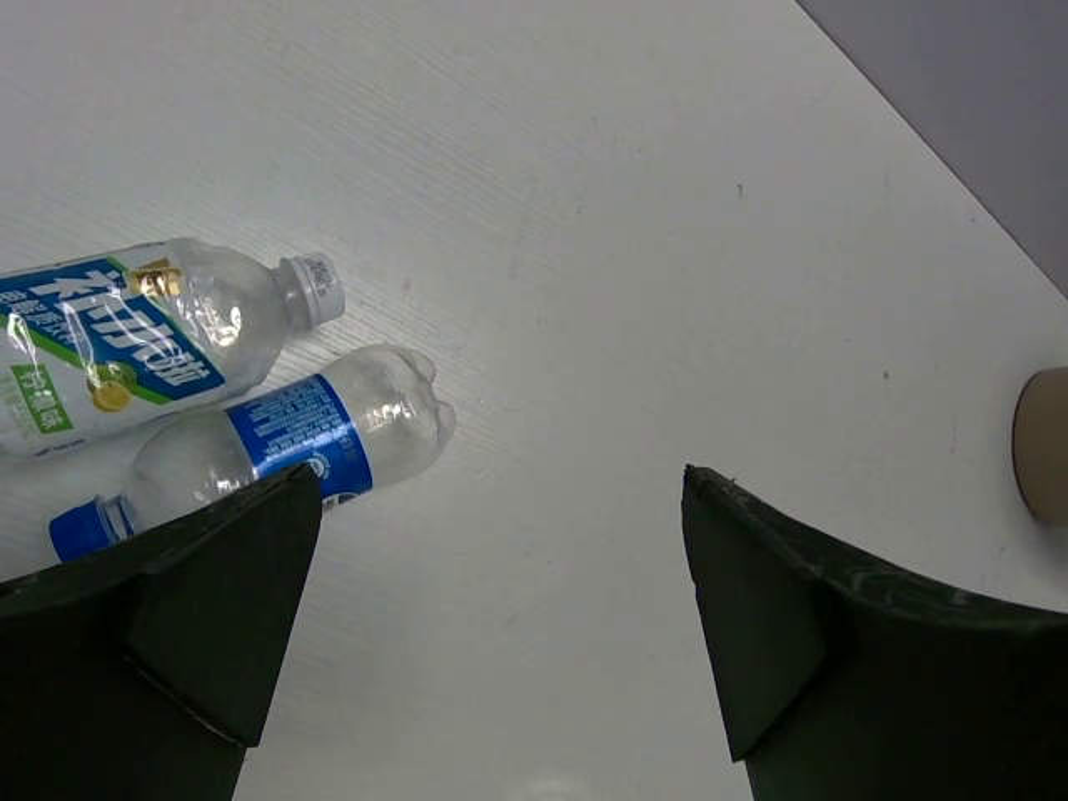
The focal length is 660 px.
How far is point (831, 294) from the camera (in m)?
0.500
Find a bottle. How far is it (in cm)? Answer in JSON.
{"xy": [127, 337], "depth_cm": 22.3}
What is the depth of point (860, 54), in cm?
51.8
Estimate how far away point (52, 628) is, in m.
0.065
